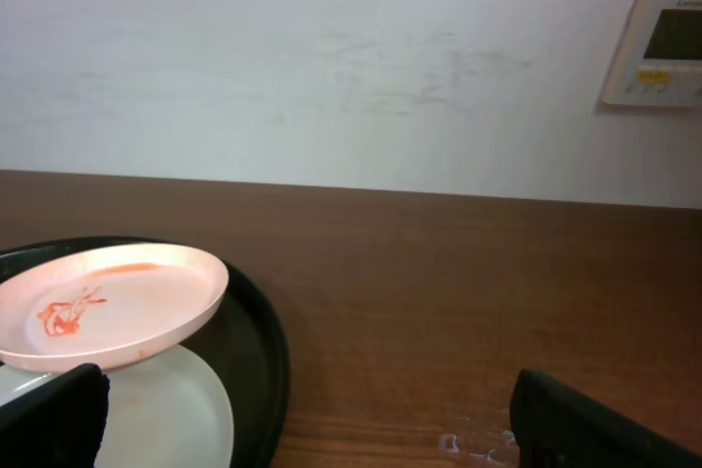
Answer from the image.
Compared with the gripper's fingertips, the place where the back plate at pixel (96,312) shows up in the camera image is higher.
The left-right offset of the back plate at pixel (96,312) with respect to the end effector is 6.7 inches to the left.
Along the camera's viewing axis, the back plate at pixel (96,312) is 13.3 inches out.
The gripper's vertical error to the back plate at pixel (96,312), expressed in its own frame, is 5.0 inches down.
